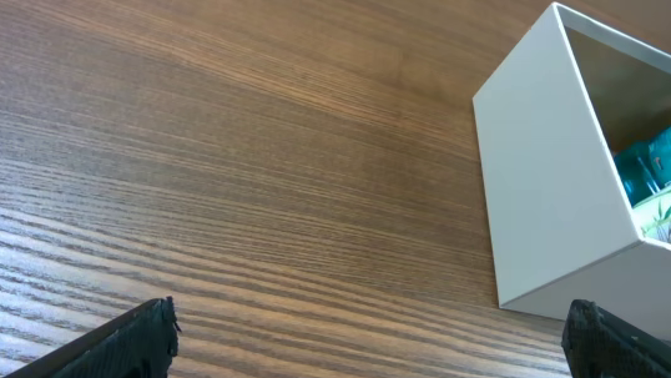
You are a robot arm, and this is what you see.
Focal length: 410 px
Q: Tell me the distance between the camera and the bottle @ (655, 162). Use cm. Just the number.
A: 33.0
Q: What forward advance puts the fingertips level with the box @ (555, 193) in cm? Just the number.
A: 12.6
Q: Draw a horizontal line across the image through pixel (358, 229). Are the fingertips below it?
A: yes
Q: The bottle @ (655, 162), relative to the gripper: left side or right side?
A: right
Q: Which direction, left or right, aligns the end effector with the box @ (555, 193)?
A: right
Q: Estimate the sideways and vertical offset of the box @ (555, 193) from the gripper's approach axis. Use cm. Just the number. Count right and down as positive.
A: [10.1, 3.5]
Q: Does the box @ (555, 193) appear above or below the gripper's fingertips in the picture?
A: above
